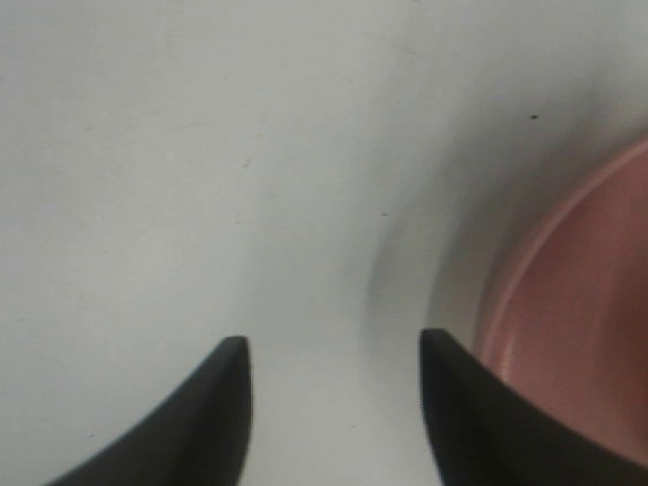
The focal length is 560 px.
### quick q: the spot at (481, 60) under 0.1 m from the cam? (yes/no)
No

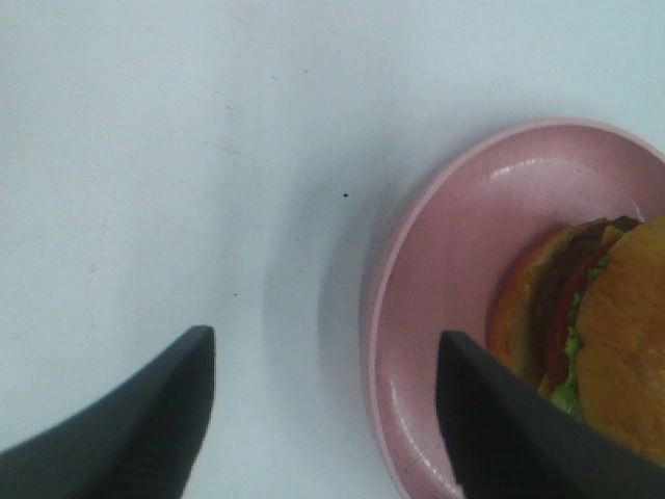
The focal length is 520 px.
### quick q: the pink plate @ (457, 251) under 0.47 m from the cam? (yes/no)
Yes

